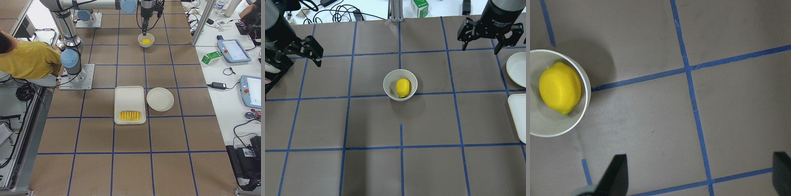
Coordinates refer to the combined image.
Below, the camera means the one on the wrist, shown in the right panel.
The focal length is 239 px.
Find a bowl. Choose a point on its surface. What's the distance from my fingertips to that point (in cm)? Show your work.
Where the fingertips would meet: pixel (698, 158), depth ≈ 16.0 cm
Bowl: pixel (530, 123), depth ≈ 42.9 cm
Forward = object depth - fingertip depth = 42.9 - 16.0 = 26.9 cm
Right of the fingertips ≈ -28.3 cm
Down from the fingertips ≈ 3.4 cm
Distance = √(forward² + right² + down²) = √(26.9² + (-28.3)² + 3.4²) = 39.2 cm
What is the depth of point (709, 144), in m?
0.489
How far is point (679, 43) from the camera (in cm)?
46.4
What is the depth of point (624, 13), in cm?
45.7
